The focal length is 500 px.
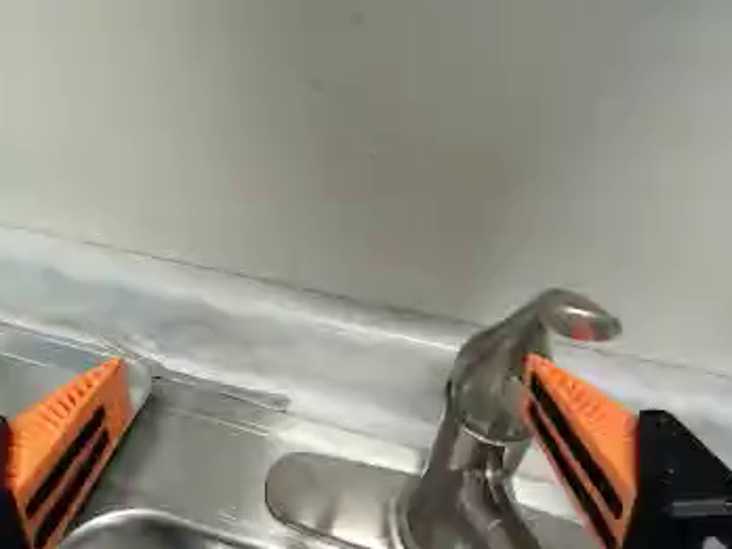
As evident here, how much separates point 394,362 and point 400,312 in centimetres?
3.9

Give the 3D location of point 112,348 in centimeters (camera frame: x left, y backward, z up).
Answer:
(22.5, -43.0, -6.6)

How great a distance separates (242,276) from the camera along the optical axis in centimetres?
39.4

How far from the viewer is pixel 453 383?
255 millimetres

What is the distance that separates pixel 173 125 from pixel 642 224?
11.27 inches

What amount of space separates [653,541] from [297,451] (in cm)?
31.0

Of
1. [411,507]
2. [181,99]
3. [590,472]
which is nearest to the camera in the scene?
[590,472]

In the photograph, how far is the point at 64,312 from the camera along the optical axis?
0.43 m

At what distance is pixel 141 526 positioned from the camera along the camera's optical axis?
359mm

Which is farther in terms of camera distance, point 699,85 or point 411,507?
point 411,507

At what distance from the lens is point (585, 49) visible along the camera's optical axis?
23.7 centimetres

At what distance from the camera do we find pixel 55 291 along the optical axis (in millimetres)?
420

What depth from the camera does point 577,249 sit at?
31.4cm

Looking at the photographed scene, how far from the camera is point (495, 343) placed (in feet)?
0.75

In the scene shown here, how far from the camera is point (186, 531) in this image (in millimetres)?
357

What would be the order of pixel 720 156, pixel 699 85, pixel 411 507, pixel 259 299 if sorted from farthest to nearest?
1. pixel 259 299
2. pixel 411 507
3. pixel 720 156
4. pixel 699 85

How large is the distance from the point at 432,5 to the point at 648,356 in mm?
274

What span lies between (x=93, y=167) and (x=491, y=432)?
31.8cm

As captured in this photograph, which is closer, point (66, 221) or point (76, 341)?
point (66, 221)

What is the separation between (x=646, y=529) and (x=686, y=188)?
210 millimetres

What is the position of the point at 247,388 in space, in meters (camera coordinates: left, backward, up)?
(0.103, -0.429, -0.098)

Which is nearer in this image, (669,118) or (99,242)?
(669,118)

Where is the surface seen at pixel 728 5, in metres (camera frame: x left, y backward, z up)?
(-0.150, -0.215, 0.112)
